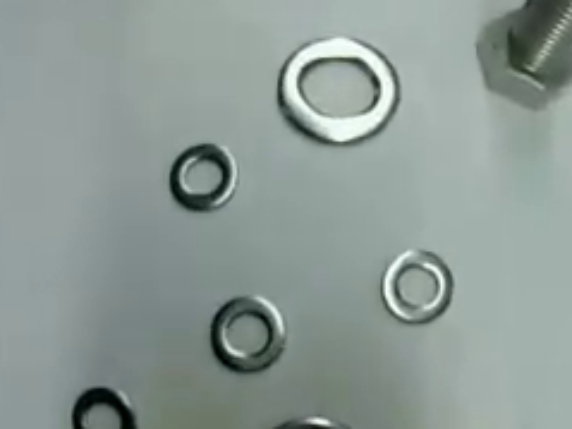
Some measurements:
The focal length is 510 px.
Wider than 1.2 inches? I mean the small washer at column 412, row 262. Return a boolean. False
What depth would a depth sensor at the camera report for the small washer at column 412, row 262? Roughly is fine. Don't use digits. Five inches.
